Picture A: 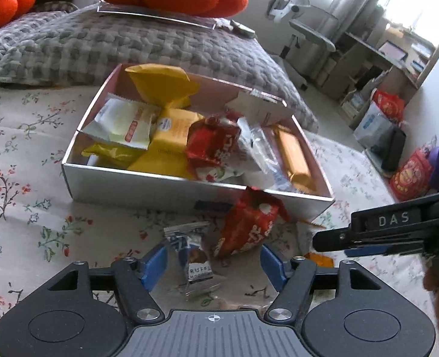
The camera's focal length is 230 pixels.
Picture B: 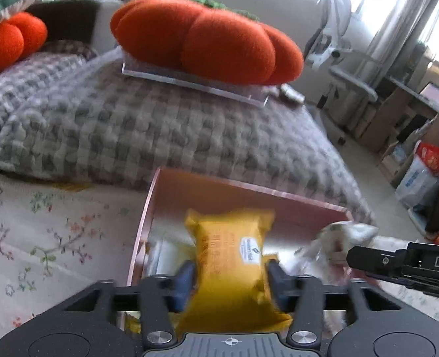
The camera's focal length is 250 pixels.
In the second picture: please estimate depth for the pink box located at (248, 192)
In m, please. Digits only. 0.277
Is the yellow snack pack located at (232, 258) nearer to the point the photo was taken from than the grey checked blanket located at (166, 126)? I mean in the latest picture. yes
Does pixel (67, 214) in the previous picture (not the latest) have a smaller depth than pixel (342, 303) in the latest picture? no
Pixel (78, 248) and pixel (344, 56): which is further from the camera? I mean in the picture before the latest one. pixel (344, 56)
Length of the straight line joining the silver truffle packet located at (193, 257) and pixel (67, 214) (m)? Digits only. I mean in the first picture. 0.112
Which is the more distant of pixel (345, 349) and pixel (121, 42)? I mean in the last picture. pixel (121, 42)
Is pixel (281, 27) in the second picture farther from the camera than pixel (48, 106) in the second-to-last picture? yes
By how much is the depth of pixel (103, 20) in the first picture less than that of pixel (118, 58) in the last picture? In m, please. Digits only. 0.146
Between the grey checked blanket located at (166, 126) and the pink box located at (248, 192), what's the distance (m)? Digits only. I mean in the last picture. 0.122
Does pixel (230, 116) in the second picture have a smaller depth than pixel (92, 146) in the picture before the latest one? no
